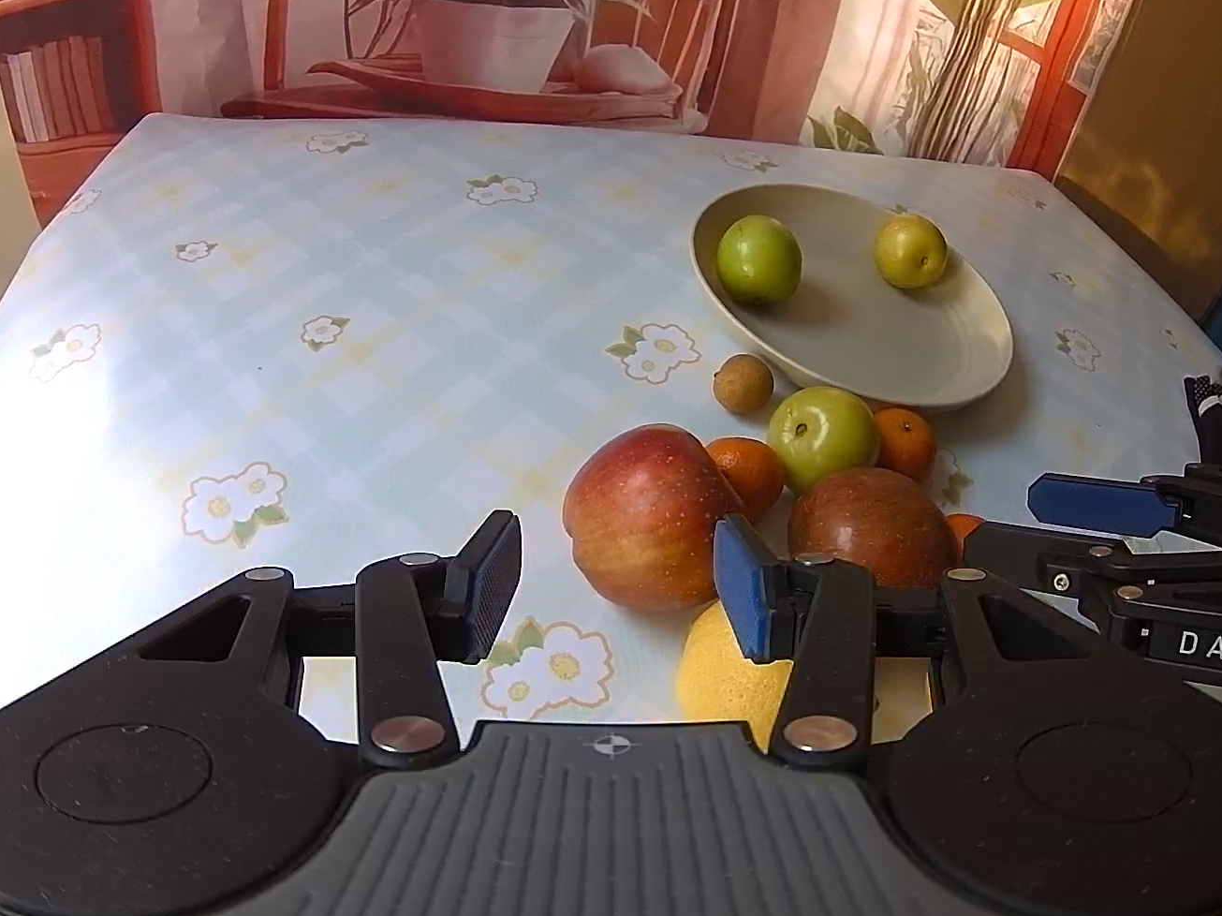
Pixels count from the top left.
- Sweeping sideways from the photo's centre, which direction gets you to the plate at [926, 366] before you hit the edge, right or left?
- Right
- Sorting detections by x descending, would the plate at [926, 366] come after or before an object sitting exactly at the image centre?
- Before
